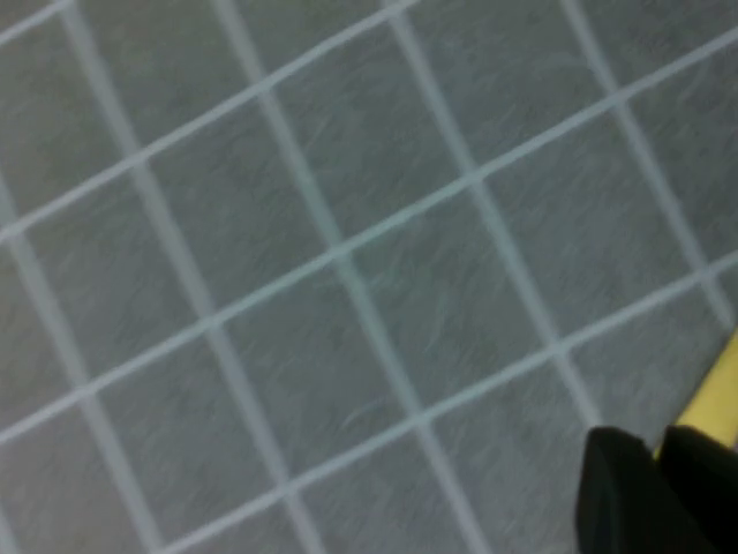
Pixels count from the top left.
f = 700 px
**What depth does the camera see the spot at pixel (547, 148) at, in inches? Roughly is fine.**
Approximately 7 inches

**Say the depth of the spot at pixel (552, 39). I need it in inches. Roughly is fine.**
Approximately 7 inches

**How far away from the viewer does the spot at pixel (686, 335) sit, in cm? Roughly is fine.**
Approximately 19 centimetres

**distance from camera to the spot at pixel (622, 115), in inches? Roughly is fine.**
Approximately 7 inches

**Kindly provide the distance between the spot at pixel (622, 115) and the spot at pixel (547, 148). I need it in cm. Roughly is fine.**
Approximately 2 centimetres

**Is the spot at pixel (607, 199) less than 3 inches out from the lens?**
No

